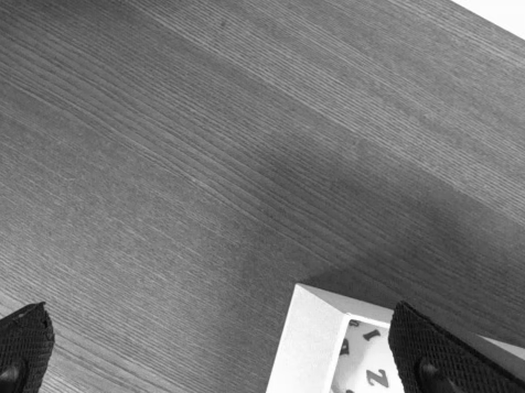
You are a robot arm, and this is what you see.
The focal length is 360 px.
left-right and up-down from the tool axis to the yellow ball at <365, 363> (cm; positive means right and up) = [9.0, -12.3]
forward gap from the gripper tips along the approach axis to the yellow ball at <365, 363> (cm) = 8.5
